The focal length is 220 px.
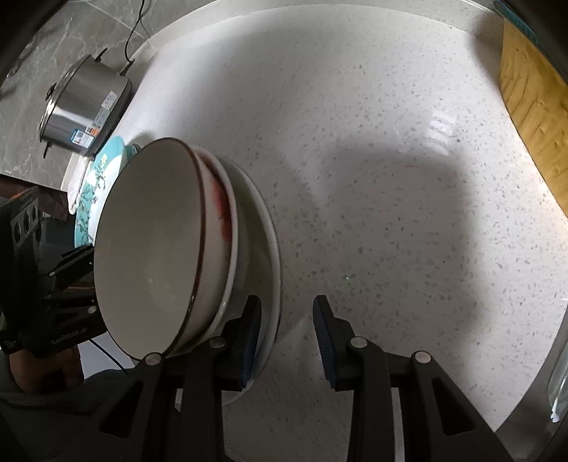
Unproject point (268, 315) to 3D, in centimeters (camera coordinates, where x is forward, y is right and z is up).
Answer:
(13.5, -1.1, -4.5)

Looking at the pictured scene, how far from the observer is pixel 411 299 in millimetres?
110

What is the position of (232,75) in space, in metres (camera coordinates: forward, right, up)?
(0.192, -0.062, 0.198)

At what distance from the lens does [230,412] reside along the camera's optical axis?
14.4cm

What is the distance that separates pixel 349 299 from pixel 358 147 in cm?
10.0

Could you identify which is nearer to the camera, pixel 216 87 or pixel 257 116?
pixel 257 116

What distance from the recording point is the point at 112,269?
0.14m

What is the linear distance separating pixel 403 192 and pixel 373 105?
0.07 m

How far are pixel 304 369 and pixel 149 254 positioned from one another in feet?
0.47

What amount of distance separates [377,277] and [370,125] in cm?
10.5

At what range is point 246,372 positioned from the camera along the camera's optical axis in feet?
0.24

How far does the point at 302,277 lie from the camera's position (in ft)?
0.45

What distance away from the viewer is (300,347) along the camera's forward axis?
131 mm

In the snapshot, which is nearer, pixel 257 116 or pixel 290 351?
pixel 290 351

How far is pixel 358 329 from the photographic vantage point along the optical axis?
0.12 m

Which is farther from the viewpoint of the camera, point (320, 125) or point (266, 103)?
point (266, 103)

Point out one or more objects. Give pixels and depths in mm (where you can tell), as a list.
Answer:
- steel pot (85, 107)
- plate (270, 249): 137 mm

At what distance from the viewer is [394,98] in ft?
0.41
